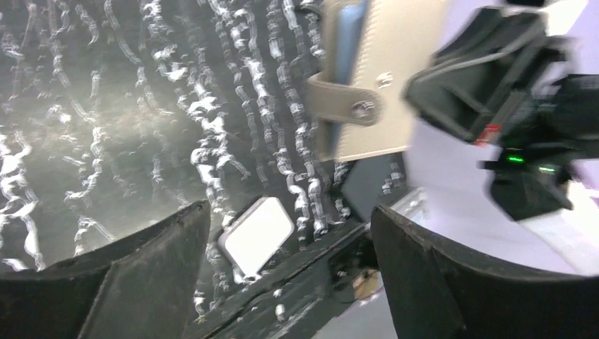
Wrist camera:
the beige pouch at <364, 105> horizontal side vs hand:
Right.
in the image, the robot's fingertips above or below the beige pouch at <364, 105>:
Below.
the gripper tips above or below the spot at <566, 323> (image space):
Above.
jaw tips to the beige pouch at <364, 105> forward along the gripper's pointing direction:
2 inches.
